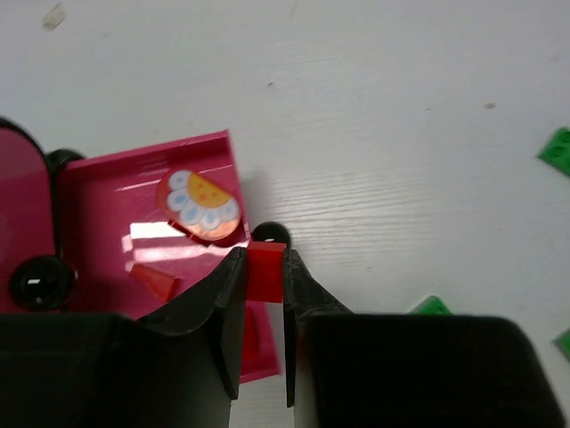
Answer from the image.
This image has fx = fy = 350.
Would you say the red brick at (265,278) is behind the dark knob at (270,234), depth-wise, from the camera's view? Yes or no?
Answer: no
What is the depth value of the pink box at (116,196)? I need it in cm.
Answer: 26.9 centimetres
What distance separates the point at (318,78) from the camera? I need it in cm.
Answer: 34.3 centimetres
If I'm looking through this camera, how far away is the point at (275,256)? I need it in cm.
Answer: 13.5 centimetres
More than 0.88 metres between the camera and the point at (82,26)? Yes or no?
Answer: no
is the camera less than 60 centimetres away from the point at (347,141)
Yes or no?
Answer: yes
